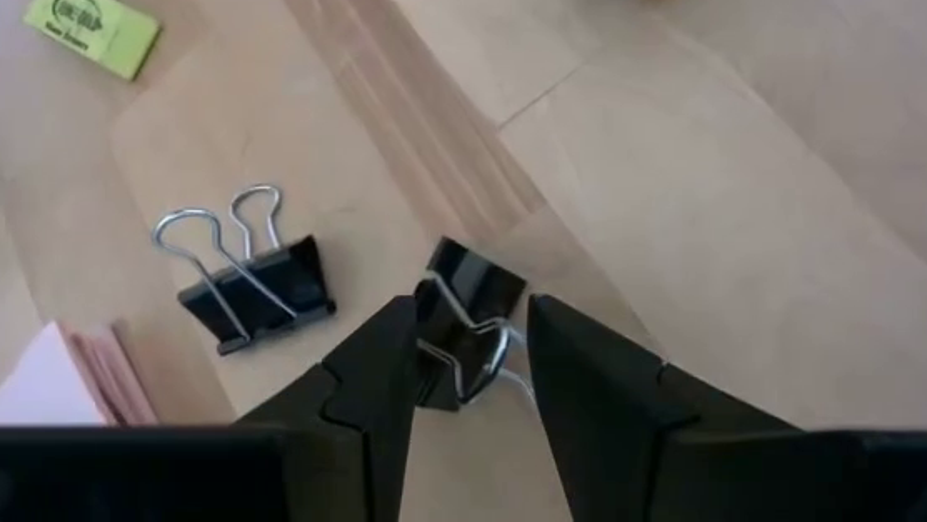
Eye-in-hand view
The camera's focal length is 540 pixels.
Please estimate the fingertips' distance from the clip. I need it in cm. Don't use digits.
One centimetre.
